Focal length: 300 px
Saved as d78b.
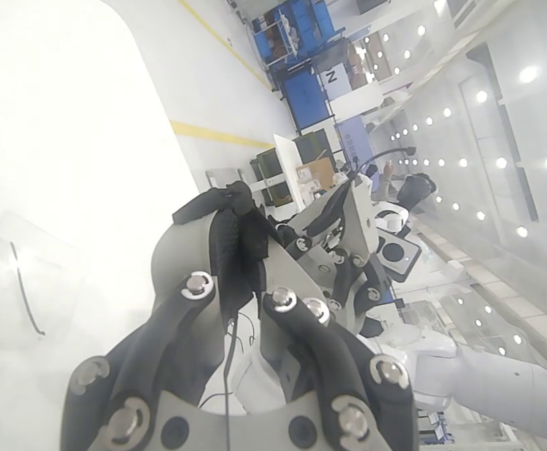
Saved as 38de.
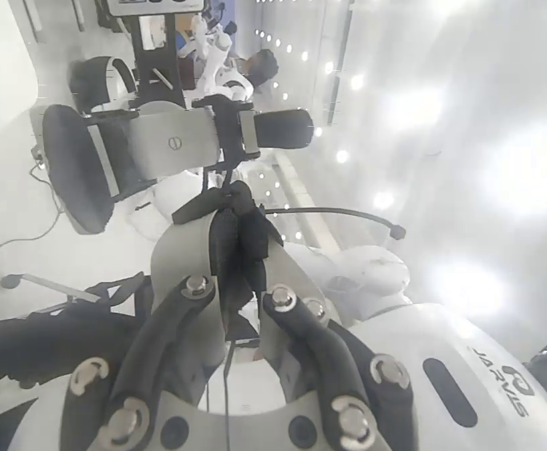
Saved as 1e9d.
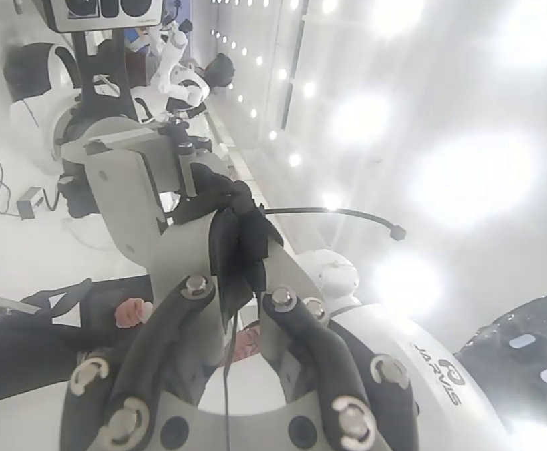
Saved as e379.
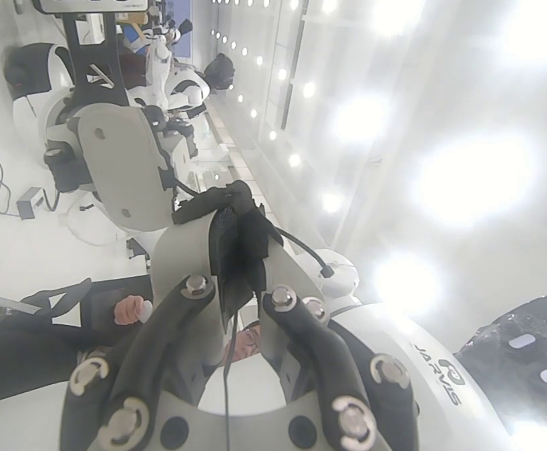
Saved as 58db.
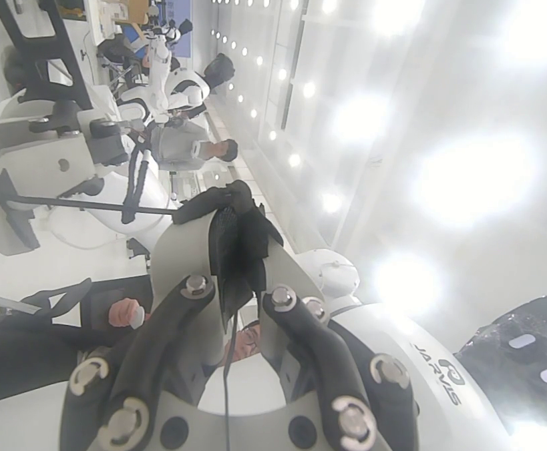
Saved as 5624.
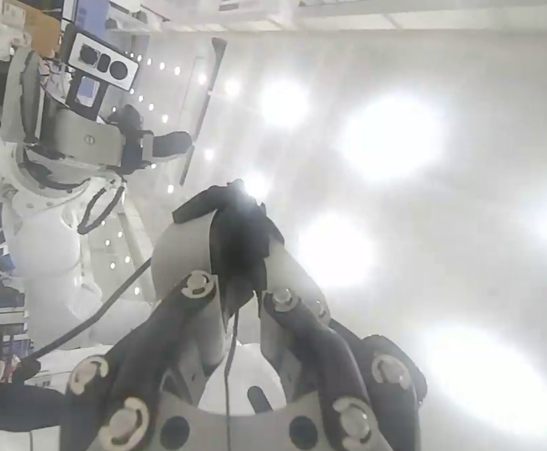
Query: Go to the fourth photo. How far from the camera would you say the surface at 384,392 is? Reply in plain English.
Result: That's 7 centimeters.
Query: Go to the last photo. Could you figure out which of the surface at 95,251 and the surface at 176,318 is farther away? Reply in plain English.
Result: My answer is the surface at 95,251.
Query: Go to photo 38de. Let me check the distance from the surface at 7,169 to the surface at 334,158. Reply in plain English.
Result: It's about 559 centimeters.
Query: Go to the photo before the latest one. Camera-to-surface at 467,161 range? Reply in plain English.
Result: It's 339 centimeters away.
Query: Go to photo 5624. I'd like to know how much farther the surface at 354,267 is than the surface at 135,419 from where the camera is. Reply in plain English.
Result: It's 366 centimeters farther away.
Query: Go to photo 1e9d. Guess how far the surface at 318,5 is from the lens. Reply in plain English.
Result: About 510 centimeters from the camera.
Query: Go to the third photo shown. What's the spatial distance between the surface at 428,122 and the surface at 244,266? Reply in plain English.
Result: Close to 428 centimeters.
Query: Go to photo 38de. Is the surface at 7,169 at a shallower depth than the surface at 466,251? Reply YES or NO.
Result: YES
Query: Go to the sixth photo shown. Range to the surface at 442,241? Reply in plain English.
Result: I'd estimate 310 centimeters.
